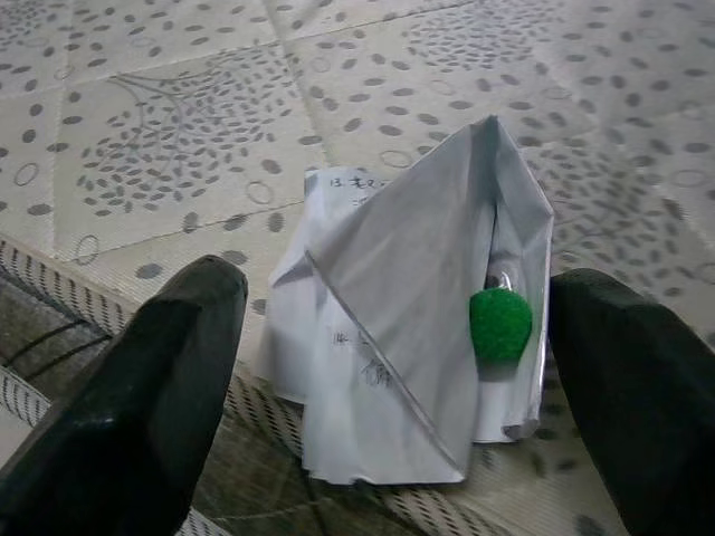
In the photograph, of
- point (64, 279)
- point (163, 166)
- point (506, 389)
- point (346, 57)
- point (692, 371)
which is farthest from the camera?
point (346, 57)

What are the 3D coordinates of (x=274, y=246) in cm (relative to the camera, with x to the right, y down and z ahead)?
(-2.6, -0.6, 14.0)

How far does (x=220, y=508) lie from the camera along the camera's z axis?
11.4 cm

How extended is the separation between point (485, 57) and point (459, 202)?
12.1cm

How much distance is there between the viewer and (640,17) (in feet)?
0.675

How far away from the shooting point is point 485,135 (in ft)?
0.353

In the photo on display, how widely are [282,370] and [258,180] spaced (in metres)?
0.072

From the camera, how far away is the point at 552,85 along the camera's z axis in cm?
18.0

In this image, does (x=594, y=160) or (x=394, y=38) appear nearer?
(x=594, y=160)

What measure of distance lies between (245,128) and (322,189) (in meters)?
0.073

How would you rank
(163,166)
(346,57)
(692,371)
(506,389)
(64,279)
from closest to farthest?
(692,371)
(506,389)
(64,279)
(163,166)
(346,57)

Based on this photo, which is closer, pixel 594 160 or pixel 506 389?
pixel 506 389

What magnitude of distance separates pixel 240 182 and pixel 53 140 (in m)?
0.083

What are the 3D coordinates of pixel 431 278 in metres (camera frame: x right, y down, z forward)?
(0.016, 0.003, 0.098)

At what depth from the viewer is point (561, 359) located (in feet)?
0.302

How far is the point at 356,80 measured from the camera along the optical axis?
18.7 cm

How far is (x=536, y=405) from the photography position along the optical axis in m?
0.095

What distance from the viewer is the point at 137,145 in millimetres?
170

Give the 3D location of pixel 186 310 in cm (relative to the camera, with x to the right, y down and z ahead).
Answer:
(-2.6, 0.7, 6.9)

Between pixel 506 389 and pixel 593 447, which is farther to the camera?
pixel 506 389

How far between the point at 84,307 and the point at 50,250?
0.090 ft

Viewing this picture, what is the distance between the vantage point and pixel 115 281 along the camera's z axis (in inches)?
5.30

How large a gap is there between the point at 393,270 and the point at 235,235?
6.7 cm
